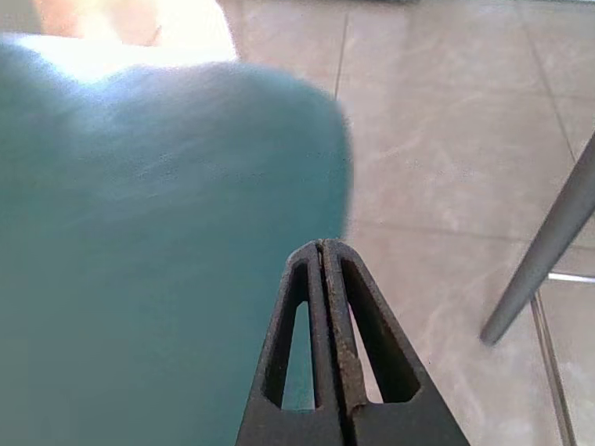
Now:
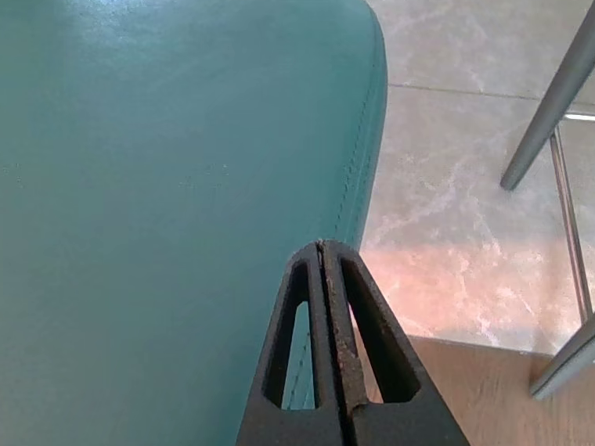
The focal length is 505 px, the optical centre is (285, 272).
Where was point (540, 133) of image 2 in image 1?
[520, 295]
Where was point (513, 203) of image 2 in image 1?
[496, 359]
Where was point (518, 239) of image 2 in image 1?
[503, 404]
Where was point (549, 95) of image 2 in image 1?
[527, 261]
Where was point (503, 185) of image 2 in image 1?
[483, 339]
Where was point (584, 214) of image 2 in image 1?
[571, 373]
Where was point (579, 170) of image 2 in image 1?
[562, 320]
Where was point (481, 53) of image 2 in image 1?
[453, 189]
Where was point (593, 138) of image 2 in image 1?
[572, 283]
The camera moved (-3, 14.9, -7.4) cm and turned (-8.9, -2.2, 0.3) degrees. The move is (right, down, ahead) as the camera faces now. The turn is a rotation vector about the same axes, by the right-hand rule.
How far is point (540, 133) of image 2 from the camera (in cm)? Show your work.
Same point in image 1: (520, 295)
Lens distortion: small
With the camera's turn undone = (520, 295) rotated by (8.9, 2.2, -0.3) degrees = (545, 215)
Disparity in y = 215 − 133 = 82 px
Pixels from centre = 215 − 272 = -57 px
Depth = (focal length × move down − pixels from centre × move ahead) ÷ disparity = (505 × 14.9 − (-57) × (-7.4)) ÷ 82 = (7524.5 − 421.8) ÷ 82 = 7102.7 ÷ 82 = 86.6 cm
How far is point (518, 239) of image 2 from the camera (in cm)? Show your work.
Same point in image 1: (503, 404)
Lens distortion: small
With the camera's turn undone = (503, 404) rotated by (8.9, 2.2, -0.3) degrees = (520, 323)
Disparity in y = 323 − 239 = 84 px
Pixels from centre = 323 − 272 = 51 px
Depth = (focal length × move down − pixels from centre × move ahead) ÷ disparity = (505 × 14.9 − 51 × (-7.4)) ÷ 84 = (7524.5 − (-377.4)) ÷ 84 = 7901.9 ÷ 84 = 94.1 cm
